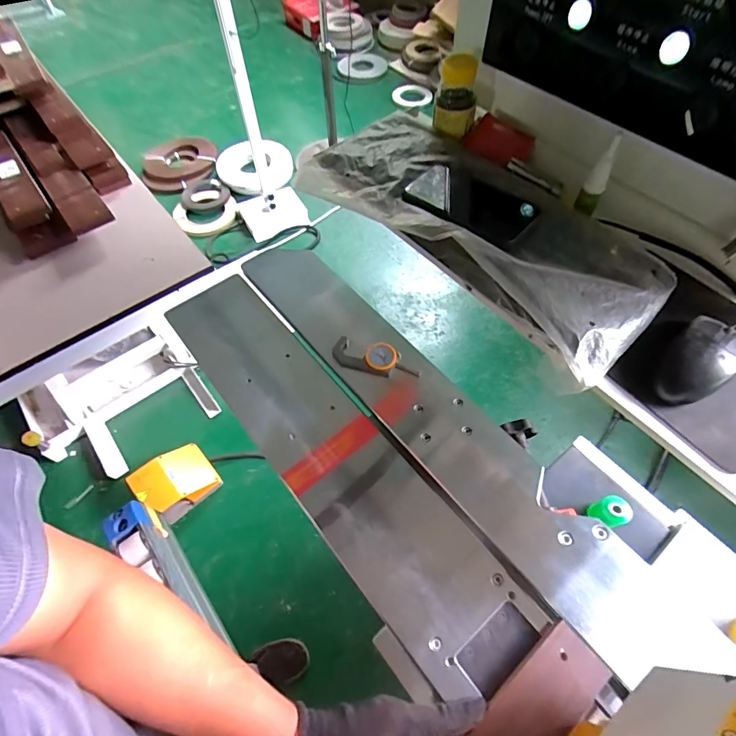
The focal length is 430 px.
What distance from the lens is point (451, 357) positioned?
178.5 centimetres

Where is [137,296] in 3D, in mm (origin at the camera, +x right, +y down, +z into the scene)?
(-480, -150, 888)

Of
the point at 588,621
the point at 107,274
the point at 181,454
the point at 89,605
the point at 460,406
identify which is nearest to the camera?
the point at 89,605

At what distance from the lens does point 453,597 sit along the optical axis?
0.460m

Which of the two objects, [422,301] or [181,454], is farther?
[422,301]

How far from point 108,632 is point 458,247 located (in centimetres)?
47.7

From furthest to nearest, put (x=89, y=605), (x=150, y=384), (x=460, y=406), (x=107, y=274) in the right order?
(x=150, y=384) > (x=107, y=274) > (x=460, y=406) > (x=89, y=605)

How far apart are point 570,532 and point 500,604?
110 mm

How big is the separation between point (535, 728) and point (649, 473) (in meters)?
1.330

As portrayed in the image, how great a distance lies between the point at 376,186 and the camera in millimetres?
549

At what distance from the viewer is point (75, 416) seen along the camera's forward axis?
4.724 feet

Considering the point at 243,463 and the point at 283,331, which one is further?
the point at 243,463

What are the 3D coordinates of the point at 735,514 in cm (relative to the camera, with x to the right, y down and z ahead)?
(113.1, 45.0, 131.3)

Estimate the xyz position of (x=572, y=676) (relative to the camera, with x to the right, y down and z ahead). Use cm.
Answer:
(19.6, 29.5, 40.9)

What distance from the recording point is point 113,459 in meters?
1.440

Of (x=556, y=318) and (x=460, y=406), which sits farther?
(x=460, y=406)

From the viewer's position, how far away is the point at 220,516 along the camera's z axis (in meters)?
1.350

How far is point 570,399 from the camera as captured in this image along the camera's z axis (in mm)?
1607

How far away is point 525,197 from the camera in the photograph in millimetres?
542

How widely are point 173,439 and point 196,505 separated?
26.5 cm

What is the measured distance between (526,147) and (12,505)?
0.701 metres

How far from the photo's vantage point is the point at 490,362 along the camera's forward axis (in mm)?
1708

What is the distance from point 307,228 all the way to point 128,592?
1851 millimetres
